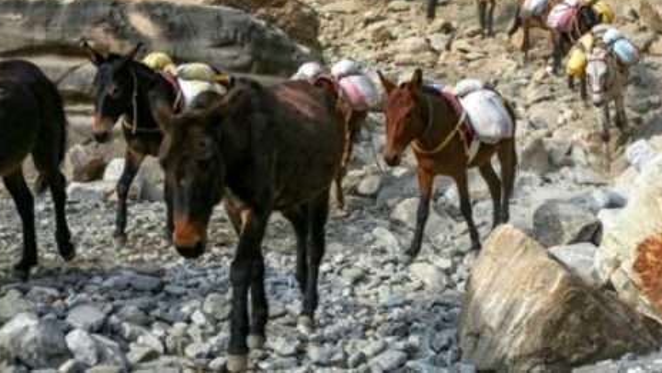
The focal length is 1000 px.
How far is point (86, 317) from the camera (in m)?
6.312
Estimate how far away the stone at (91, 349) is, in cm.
577.0
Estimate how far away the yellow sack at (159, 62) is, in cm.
1078.9
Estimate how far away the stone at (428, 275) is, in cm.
831.2
